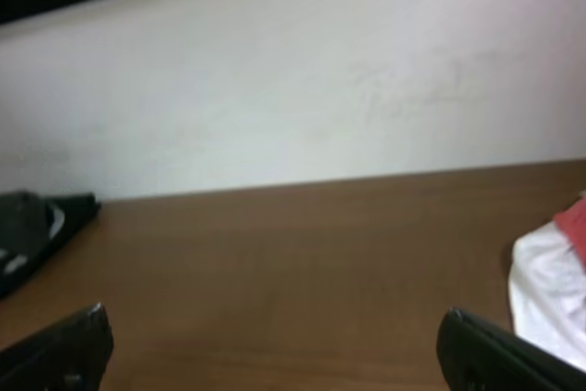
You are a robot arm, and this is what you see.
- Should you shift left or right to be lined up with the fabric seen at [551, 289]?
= right
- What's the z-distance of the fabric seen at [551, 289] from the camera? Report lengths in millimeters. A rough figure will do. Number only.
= 366
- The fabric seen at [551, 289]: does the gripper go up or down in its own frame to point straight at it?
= down
